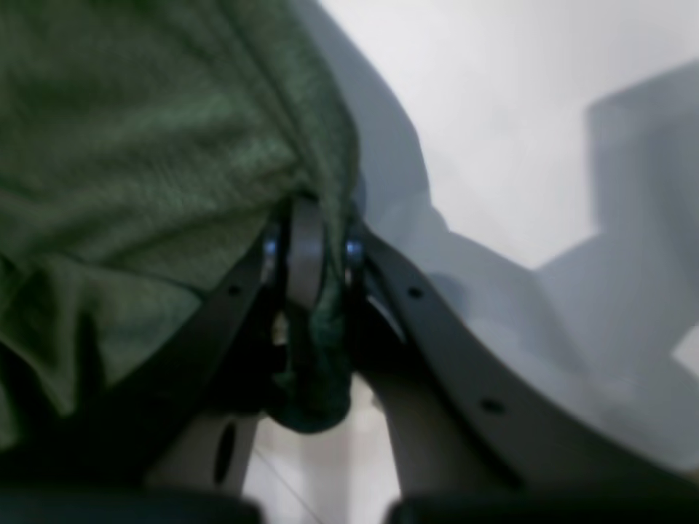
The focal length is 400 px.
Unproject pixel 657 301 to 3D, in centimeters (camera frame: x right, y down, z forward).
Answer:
(7.8, 1.0, 10.6)

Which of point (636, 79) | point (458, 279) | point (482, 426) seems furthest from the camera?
point (458, 279)

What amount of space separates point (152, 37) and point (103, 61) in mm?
23

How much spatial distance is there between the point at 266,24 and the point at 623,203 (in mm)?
104

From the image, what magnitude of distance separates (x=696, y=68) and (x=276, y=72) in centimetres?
9.5

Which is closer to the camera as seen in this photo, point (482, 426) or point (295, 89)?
point (482, 426)

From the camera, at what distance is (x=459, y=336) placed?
0.074 meters

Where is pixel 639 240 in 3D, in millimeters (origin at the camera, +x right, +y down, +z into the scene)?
(71, -5, 102)

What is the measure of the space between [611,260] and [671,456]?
2.55 inches

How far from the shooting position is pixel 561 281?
11.3 cm

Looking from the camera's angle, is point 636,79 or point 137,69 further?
point 137,69

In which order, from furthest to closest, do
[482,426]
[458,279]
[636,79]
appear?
[458,279], [636,79], [482,426]

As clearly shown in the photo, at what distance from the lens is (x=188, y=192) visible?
133 mm

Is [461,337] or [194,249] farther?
[194,249]

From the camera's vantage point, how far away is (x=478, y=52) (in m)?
0.099

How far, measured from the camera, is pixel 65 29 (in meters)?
0.129

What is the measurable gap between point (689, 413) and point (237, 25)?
0.543 feet

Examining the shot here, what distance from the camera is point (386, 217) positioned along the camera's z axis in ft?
0.410

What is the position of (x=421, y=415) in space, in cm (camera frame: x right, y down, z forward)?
(1.3, 2.8, 7.2)

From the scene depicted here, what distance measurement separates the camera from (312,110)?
4.21 inches

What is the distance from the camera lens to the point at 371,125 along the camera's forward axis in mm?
114

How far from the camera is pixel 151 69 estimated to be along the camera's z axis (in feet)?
0.411
